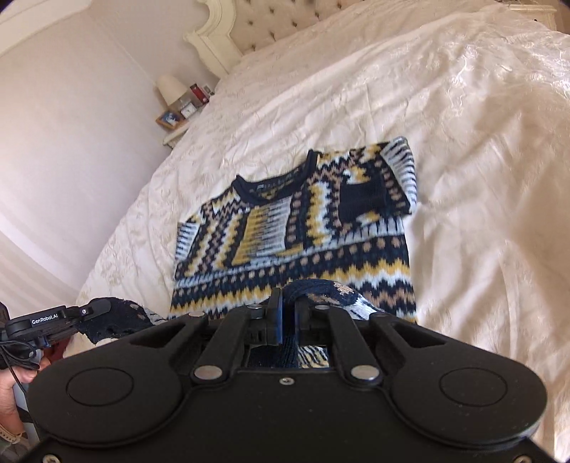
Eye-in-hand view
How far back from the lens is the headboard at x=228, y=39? 140.6 centimetres
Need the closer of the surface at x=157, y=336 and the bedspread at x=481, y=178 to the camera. The surface at x=157, y=336
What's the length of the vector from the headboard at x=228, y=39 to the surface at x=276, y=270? 175.6 centimetres
